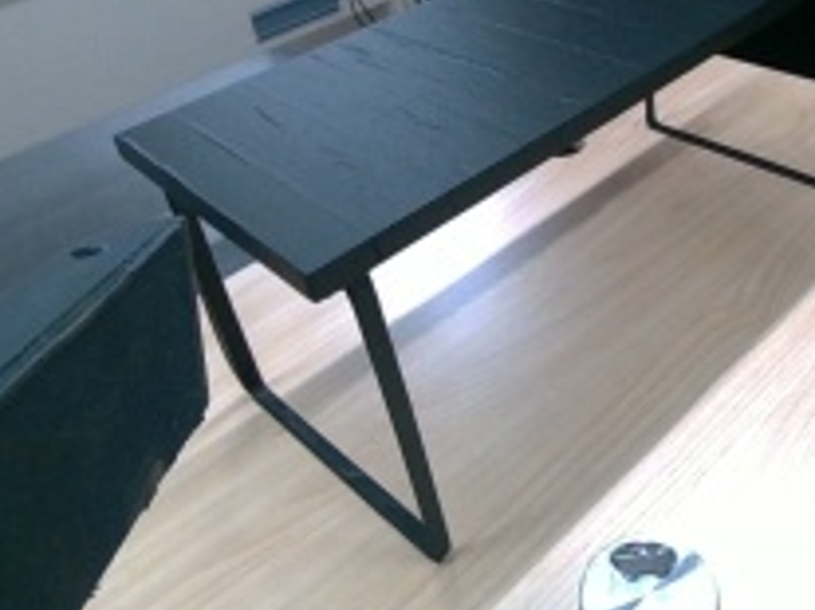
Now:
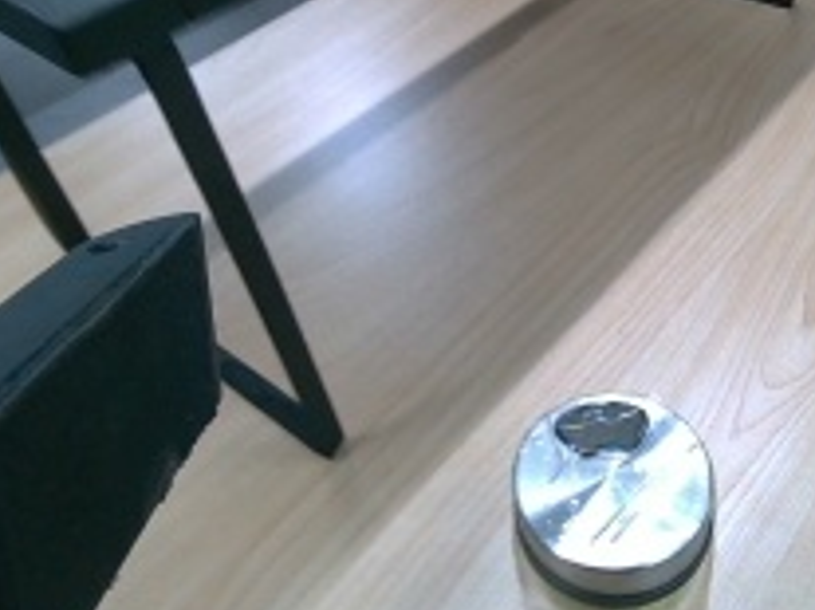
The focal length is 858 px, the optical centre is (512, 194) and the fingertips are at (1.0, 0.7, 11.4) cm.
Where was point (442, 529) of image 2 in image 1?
out of view
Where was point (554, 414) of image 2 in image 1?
[611, 546]
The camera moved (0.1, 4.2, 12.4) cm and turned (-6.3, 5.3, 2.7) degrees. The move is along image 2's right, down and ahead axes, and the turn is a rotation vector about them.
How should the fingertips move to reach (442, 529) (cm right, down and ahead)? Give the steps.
Same point in image 1: out of view, so can't triangulate
Depth ≈ 33.6 cm
Right of the camera = (x - centre x) · depth / focal length = (442 - 512) · 33.6 / 858 = -2.7 cm
Down from the camera = (y - centre y) · depth / focal length = (529 - 194) · 33.6 / 858 = 13.1 cm
From the fingertips = (right, down, depth) - fingertips = (-2.7, 13.1, 33.6) - (1.0, 0.7, 11.4) = (-3.7, 12.4, 22.2) cm
Between the fingers? no
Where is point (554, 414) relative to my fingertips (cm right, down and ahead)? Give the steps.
Same point in image 1: (611, 546)
Lens distortion: small, but there's too little parallax to triangulate reliably
Depth ≈ 26.2 cm
Right of the camera = (x - centre x) · depth / focal length = (554 - 512) · 26.2 / 858 = 1.3 cm
Down from the camera = (y - centre y) · depth / focal length = (414 - 194) · 26.2 / 858 = 6.7 cm
From the fingertips = (right, down, depth) - fingertips = (1.3, 6.7, 26.2) - (1.0, 0.7, 11.4) = (0.3, 6.0, 14.8) cm
Between the fingers? no
